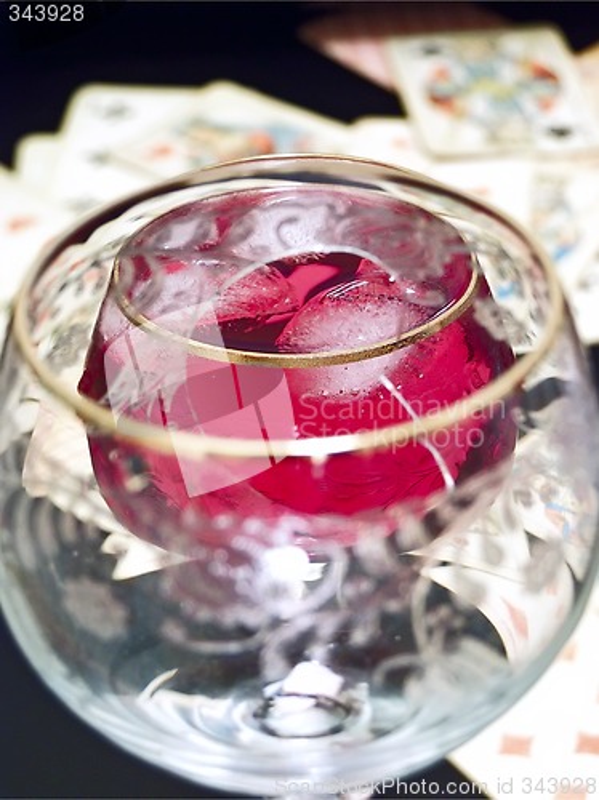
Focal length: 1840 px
the depth at the surface at 168,256 (cm)? Tell me briefly.
=> Close to 29.4 cm.
the depth at the red liquid (cm)? Tell me briefly.
=> Close to 27.2 cm.
the depth at the gold rim band located at 282,447 (cm)? Tell me briefly.
=> Close to 23.4 cm.
